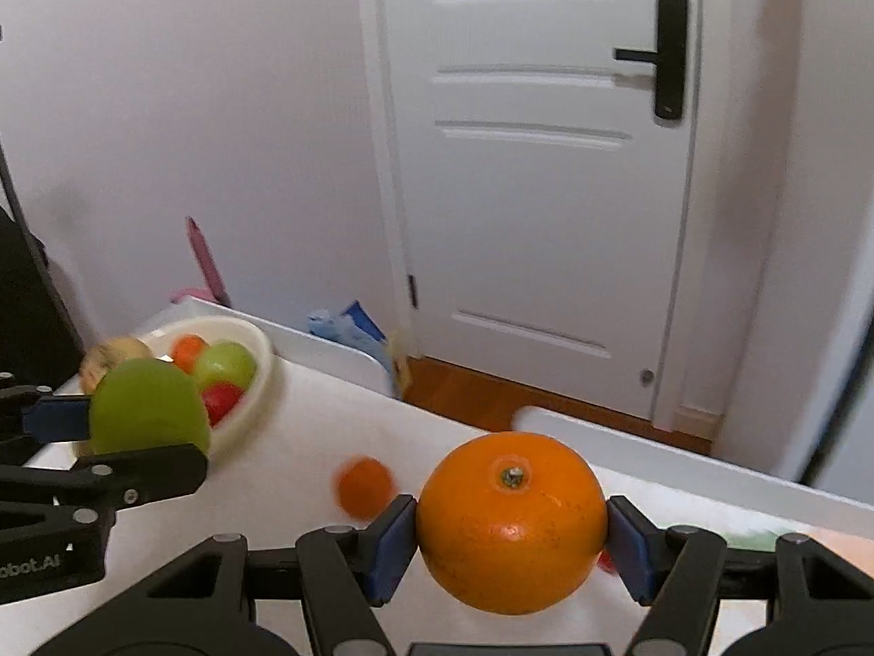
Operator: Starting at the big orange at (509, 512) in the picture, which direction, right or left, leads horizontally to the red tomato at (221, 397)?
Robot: left
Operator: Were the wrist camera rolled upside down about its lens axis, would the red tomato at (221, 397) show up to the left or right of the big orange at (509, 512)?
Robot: right
